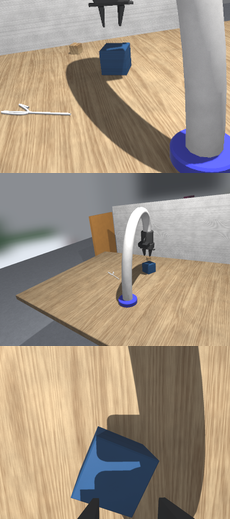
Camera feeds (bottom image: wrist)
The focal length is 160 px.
Input: distance gripper fingertips→the block? I need it in cm. Return JSON.
Output: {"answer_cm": 5.1}
